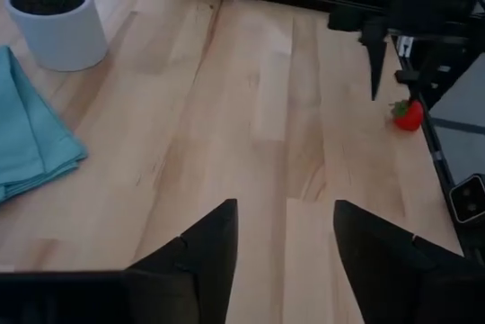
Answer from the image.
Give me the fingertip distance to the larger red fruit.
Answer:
37.4 cm, roughly.
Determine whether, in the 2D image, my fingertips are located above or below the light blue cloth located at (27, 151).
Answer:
The fingertips appear below the light blue cloth located at (27, 151) in the 2D image.
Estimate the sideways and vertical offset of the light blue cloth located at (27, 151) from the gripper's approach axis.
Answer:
Move 25.4 cm to the left and 3.4 cm down.
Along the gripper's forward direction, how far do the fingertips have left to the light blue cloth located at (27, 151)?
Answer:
18.9 cm ahead.
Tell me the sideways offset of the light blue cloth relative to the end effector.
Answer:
25.4 cm to the left, roughly.
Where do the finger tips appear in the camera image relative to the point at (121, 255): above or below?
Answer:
In the camera image, the finger tips are above the point at (121, 255).
